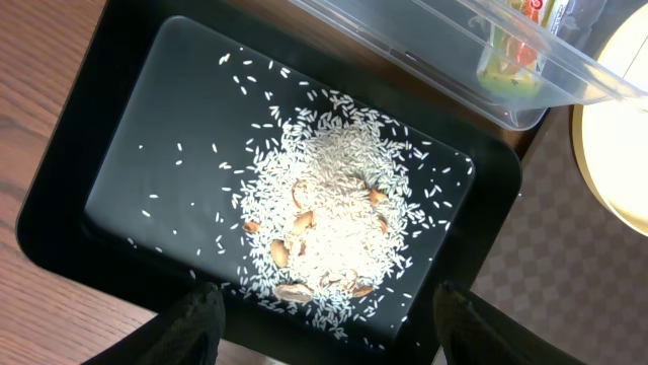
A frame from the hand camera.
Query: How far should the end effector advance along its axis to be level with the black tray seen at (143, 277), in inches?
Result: 4.0 inches
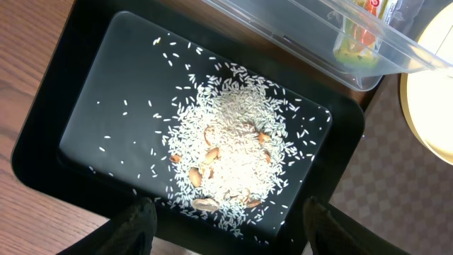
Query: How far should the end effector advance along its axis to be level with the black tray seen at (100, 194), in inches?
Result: 3.9 inches
